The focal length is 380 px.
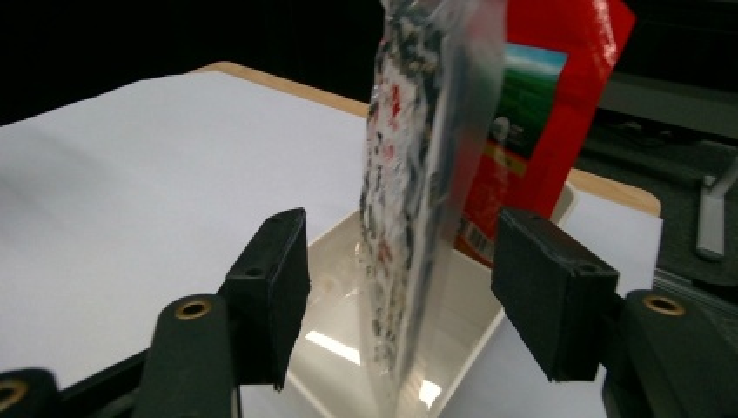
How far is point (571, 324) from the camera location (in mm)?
71

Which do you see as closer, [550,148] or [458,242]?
[550,148]

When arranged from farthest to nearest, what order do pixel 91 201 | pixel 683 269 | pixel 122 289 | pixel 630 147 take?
pixel 630 147
pixel 683 269
pixel 91 201
pixel 122 289

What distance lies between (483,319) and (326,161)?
273 mm

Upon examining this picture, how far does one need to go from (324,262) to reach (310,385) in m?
0.091

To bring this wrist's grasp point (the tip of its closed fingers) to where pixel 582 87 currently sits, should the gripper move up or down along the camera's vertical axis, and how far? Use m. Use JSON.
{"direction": "up", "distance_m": 0.067}

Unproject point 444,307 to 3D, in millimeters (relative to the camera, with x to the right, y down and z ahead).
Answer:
(60, 75, 292)

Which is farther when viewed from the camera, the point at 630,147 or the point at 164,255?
the point at 630,147

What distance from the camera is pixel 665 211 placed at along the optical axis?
1.400 meters

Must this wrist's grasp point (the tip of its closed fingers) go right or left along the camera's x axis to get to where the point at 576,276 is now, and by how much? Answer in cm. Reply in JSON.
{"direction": "right", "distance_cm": 2.9}

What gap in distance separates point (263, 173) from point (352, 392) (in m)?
0.276

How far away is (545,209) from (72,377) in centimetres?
32.7

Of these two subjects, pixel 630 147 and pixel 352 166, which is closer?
pixel 352 166

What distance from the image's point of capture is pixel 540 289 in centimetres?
7.9

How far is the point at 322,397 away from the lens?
24.2cm

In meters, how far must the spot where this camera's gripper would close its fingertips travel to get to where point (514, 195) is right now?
0.136

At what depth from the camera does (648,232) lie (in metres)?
0.371

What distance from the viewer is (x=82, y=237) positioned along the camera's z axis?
36.0 cm

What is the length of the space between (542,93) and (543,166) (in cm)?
3.8

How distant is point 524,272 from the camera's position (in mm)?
85

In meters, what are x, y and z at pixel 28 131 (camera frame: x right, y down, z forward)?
(-0.460, -0.107, 0.509)

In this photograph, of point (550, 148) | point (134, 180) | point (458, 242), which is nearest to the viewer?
point (550, 148)

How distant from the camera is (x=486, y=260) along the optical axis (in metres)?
0.253

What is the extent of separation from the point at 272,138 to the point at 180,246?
0.673 feet

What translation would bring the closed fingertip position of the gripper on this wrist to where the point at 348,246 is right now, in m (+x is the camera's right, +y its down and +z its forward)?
(-0.025, 0.022, 0.204)

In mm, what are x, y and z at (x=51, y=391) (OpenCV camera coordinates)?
(-43, 25, 51)

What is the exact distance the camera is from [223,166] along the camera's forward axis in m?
0.453
